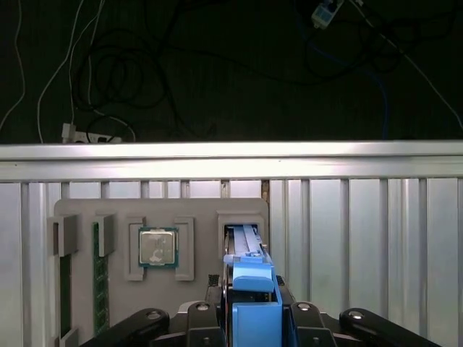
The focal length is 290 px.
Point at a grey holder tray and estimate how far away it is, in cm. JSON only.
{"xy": [195, 210], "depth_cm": 27.7}
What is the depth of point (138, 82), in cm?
111.4
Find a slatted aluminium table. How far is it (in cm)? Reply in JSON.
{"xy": [362, 238], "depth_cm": 28.7}
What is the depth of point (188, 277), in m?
0.27
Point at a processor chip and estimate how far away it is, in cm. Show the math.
Position in the image: (158, 248)
Opposite edges: (138, 246), (177, 247)
Size in the image = sqrt((177 - 138)^2 + (247 - 246)^2) = 39 px
True size: about 3.6 cm
Depth = focal length * true size / size in the image = 290 * 3.6 / 39 = 26.8 cm
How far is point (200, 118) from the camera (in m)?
1.11
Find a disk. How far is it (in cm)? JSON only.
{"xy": [248, 269], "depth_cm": 13.4}
